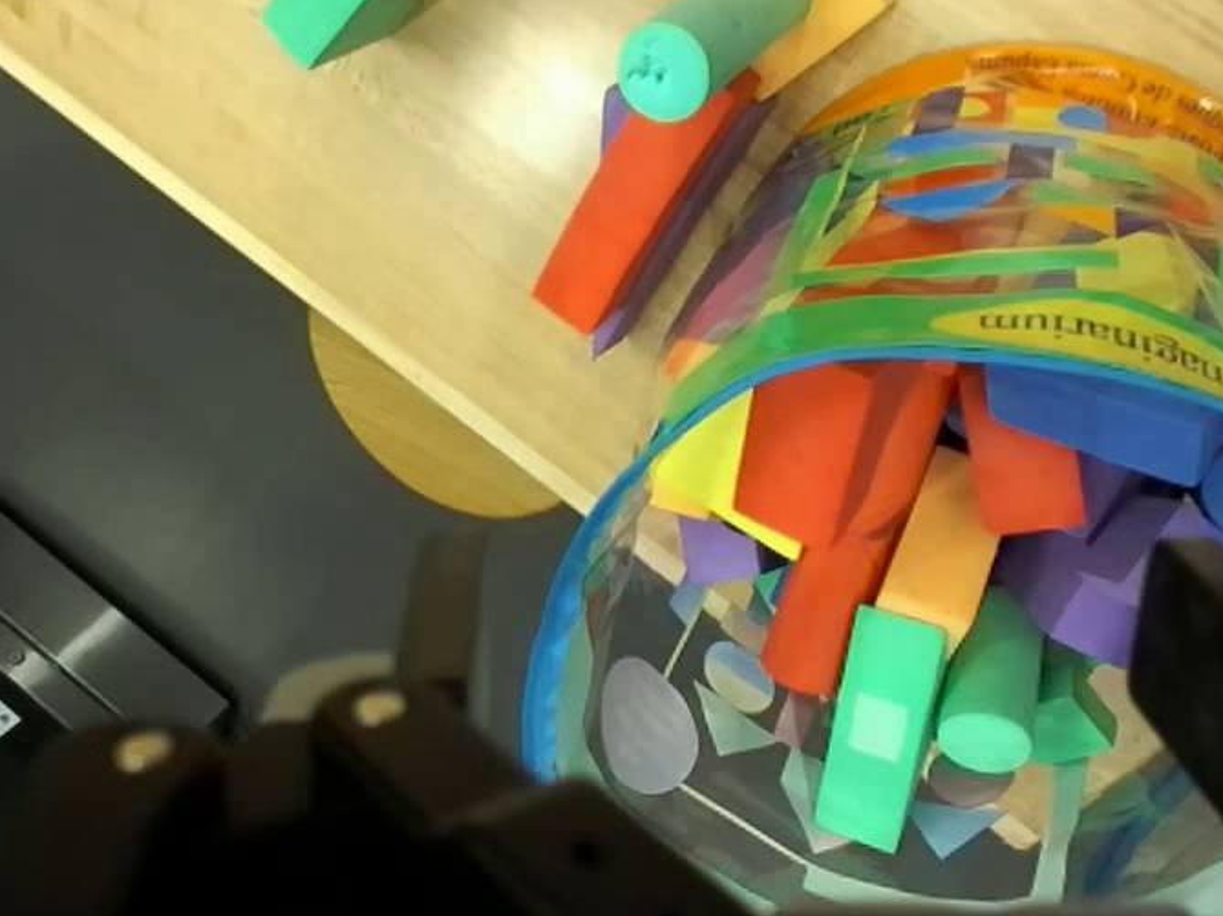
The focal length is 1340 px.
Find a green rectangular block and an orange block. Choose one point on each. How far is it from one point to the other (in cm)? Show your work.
Green rectangular block: at (891, 675), depth ≈ 55.8 cm
Orange block: at (655, 154), depth ≈ 59.8 cm
Offset in the image plane ≈ 24.5 cm
Depth offset = 59.8 − 55.8 = 4.0 cm
Distance = √(offset in the image plane² + depth offset²) = √(24.5² + 4.0²) = 24.8 cm
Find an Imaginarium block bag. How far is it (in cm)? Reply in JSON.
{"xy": [973, 178], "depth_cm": 45.3}
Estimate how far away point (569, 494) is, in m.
0.82
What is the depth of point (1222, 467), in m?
0.49
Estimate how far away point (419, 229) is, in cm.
78.0
